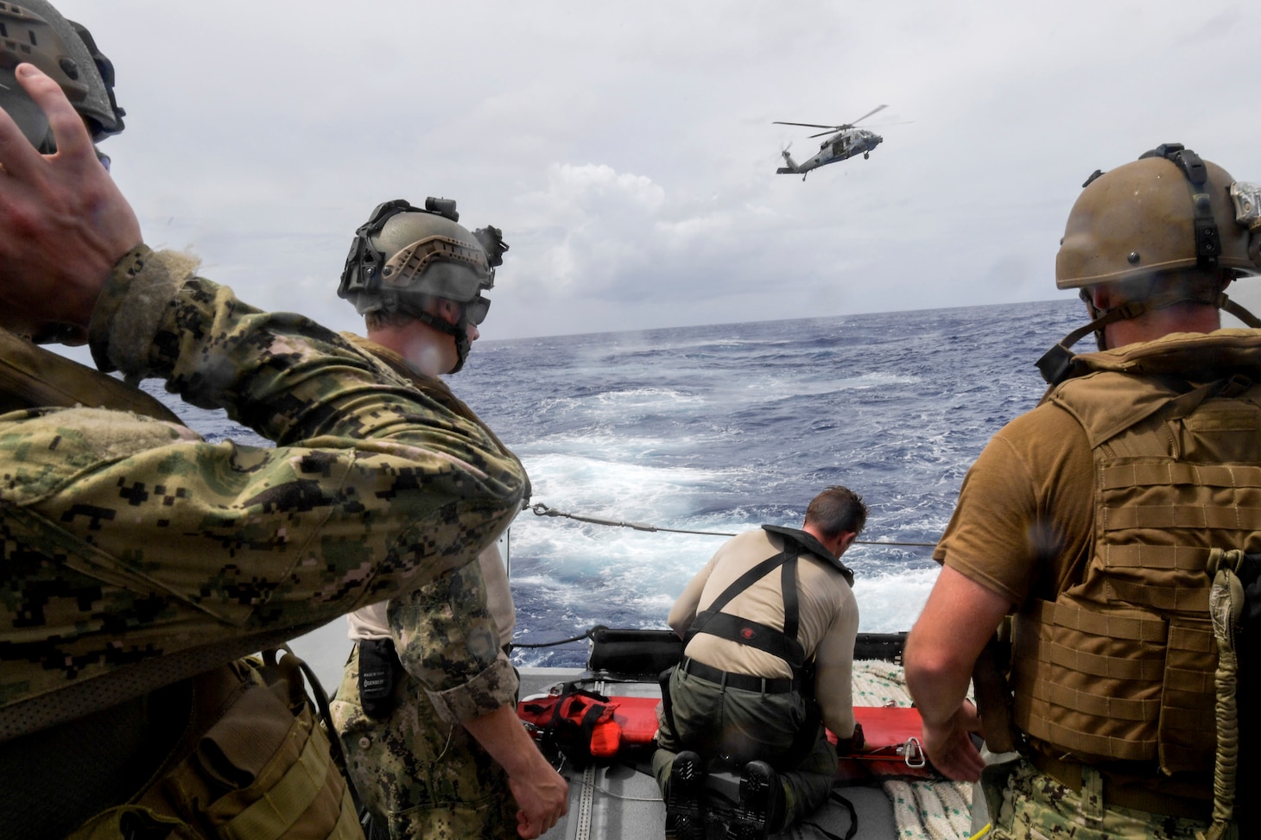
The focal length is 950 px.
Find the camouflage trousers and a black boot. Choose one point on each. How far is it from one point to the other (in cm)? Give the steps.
Camouflage trousers: pixel (1071, 812), depth ≈ 135.2 cm
Black boot: pixel (686, 798), depth ≈ 216.8 cm
Offset across the image ≈ 58.2 cm
Depth offset = 216.8 - 135.2 = 81.6 cm
Distance = sqrt(offset across the image^2 + depth offset^2) = sqrt(58.2^2 + 81.6^2) = 100.2 cm
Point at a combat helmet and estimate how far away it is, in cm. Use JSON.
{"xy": [422, 265], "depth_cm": 169.3}
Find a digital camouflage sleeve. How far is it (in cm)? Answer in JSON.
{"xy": [448, 609], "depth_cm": 146.0}
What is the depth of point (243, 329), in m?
0.882
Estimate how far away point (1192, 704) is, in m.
1.276
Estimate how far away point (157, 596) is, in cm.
80.2
